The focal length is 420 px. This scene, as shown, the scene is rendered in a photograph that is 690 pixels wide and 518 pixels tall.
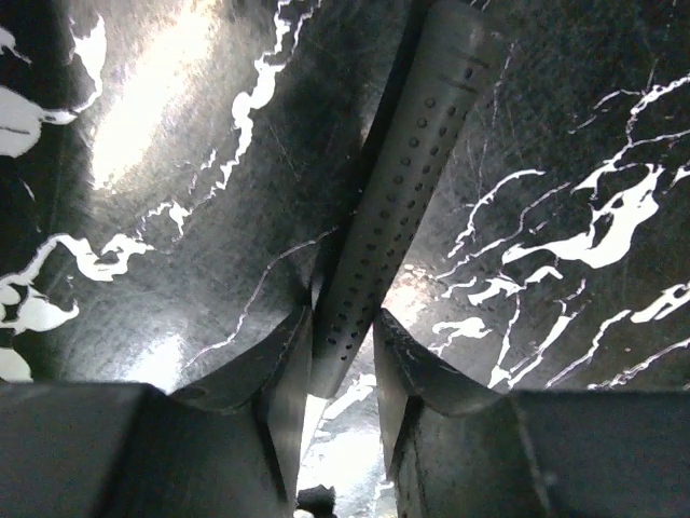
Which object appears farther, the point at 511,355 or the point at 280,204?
the point at 511,355

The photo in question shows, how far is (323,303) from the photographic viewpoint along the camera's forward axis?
0.143m

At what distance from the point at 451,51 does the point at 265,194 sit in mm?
63

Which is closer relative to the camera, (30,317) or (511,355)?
(30,317)

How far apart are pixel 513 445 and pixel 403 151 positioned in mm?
90

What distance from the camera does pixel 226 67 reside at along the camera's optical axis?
0.349 ft

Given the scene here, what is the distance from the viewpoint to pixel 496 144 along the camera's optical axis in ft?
0.417

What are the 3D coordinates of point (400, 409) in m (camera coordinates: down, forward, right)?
(0.026, 0.076, 0.010)

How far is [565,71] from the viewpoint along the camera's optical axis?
119 mm

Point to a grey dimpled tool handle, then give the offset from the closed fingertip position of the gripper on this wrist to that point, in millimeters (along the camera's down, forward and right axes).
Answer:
[400, 195], offset (-38, -31, 17)

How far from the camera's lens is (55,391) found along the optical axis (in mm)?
34

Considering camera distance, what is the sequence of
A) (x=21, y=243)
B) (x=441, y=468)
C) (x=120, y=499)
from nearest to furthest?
(x=120, y=499)
(x=441, y=468)
(x=21, y=243)

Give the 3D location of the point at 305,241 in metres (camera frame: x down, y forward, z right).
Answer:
(-0.007, 0.135, -0.013)

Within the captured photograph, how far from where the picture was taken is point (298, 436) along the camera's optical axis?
11.0cm

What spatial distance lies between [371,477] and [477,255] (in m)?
0.130

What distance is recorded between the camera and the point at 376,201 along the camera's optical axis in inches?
4.76

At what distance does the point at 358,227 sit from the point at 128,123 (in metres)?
0.068

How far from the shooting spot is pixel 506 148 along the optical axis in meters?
0.128
